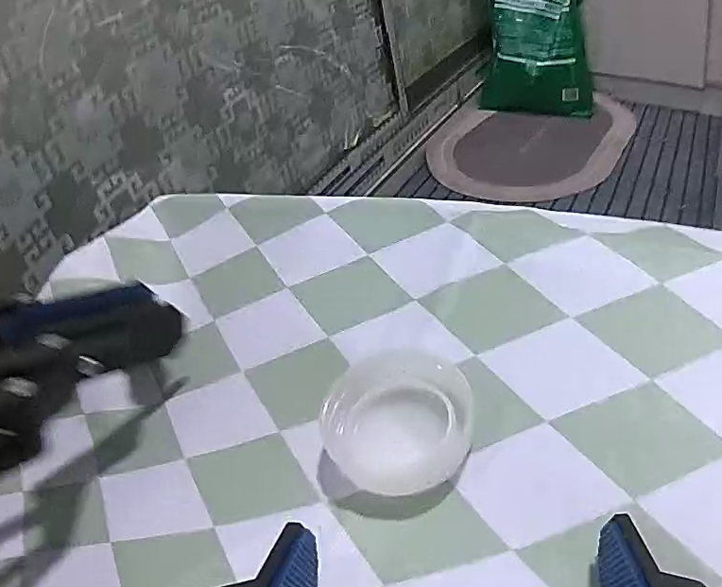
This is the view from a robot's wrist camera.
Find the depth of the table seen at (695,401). 13.1 centimeters
